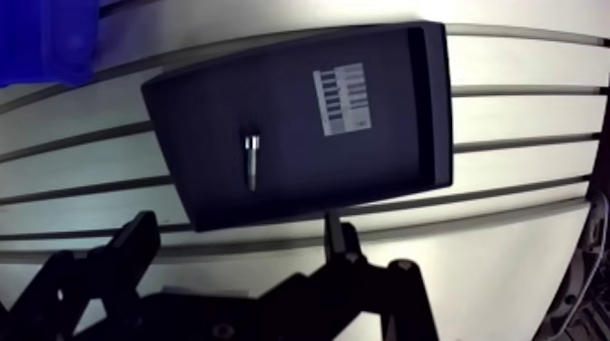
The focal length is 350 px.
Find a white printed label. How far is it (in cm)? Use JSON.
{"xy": [339, 82], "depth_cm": 24.0}
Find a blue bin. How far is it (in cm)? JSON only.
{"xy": [47, 26], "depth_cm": 15.4}
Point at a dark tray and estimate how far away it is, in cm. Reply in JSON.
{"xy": [352, 160], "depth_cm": 26.9}
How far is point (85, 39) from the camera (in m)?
0.203
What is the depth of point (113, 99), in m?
0.247
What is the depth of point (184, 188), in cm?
26.1
